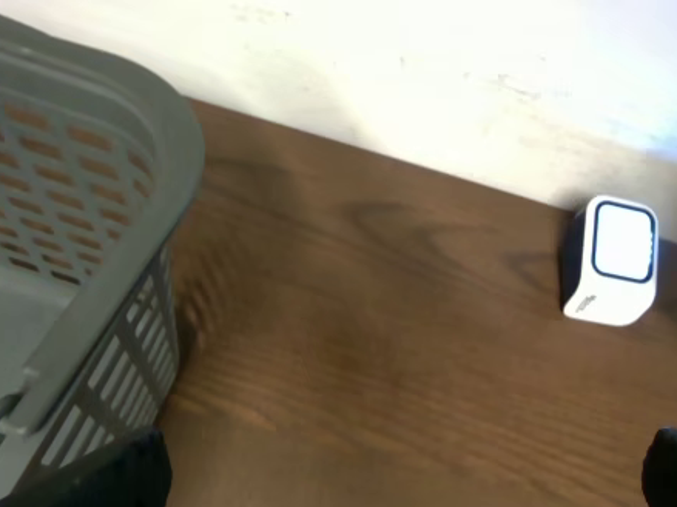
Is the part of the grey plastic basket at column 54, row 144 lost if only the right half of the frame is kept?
yes
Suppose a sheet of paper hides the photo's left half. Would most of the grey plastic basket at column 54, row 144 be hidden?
yes
